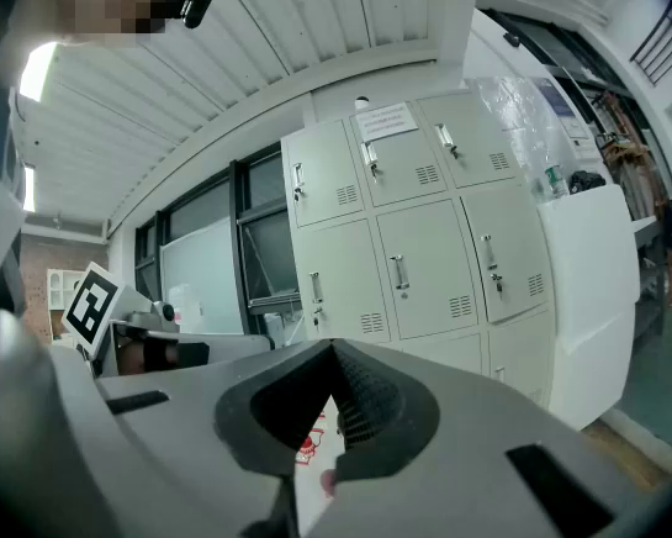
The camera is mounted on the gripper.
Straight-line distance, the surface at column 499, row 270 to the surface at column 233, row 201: 2.02 metres.
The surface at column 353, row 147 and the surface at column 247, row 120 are 1.38 metres apart.
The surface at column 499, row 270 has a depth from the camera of 0.49 metres.
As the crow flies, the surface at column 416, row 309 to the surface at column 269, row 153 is 1.98 metres.
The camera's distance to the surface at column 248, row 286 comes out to 1.61 metres.
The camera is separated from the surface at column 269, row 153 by 1.67 metres.
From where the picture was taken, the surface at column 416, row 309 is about 0.57 metres away.
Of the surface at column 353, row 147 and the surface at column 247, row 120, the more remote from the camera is the surface at column 247, row 120.
